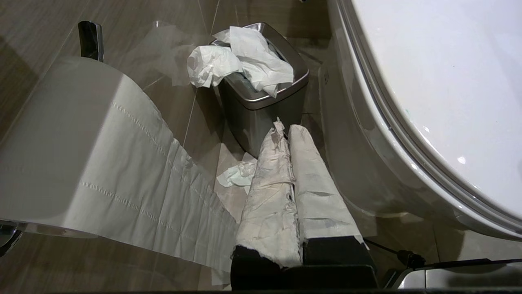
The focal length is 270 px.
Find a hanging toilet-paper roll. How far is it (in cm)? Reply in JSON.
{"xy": [82, 155], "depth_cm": 14.7}
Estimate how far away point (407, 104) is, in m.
0.340
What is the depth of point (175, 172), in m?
0.258
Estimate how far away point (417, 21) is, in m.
0.403
